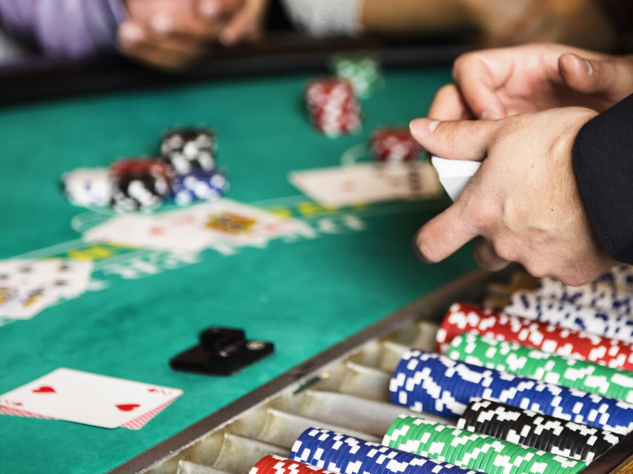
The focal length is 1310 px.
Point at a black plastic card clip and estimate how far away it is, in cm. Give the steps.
Location: (221, 352)
Opposite edges: (169, 361), (272, 343)
Apparent span = sqrt((272 - 169)^2 + (361 - 343)^2) = 105 px
Physical span: about 7.0 cm
Distance = focal length * physical span / apparent span = 1310 * 7.0 / 105 = 87.3 cm
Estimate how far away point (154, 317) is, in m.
0.96
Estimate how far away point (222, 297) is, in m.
0.99
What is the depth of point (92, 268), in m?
1.05
